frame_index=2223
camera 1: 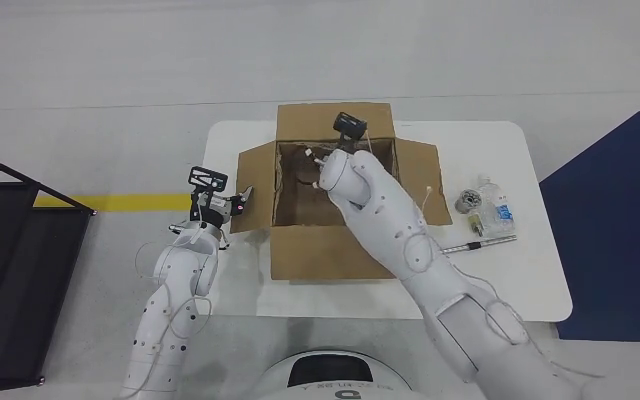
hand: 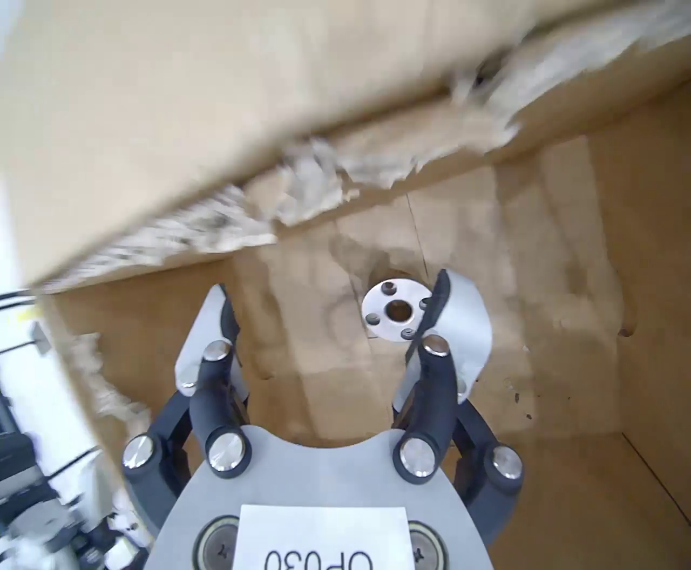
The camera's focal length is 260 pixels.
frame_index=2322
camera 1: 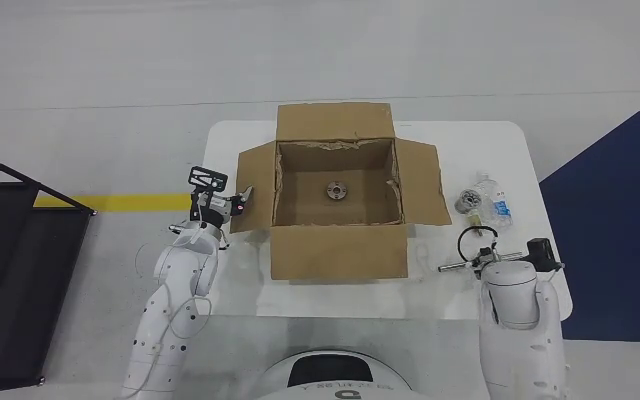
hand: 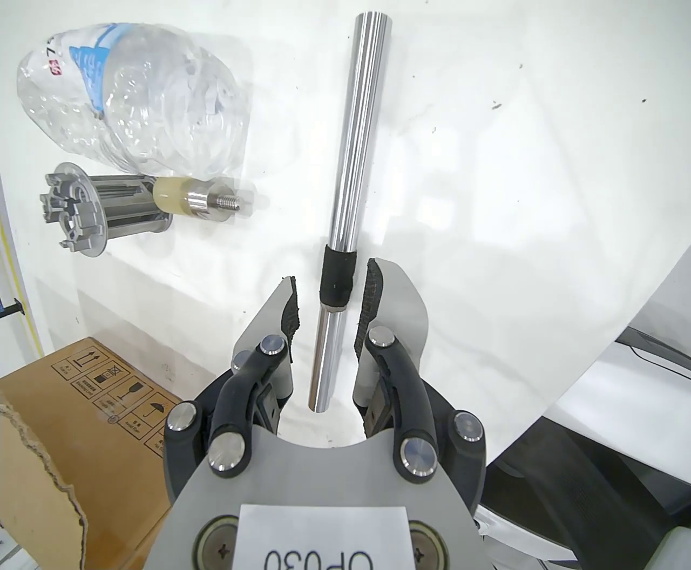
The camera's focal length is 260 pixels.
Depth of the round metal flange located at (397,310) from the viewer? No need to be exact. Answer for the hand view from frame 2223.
20 cm.
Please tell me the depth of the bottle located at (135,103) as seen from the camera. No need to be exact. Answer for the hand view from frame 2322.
11 cm.
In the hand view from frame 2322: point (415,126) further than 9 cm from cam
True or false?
True.
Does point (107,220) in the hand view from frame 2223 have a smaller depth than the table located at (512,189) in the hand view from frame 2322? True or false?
True.
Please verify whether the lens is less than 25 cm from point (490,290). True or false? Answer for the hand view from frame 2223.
True.
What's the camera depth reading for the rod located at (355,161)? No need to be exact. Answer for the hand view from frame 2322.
12 cm.
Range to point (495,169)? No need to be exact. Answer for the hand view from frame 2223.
17 cm.
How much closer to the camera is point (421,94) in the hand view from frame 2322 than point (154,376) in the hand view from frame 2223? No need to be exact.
6 cm.
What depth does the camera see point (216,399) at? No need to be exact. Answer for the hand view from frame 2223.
7 cm.
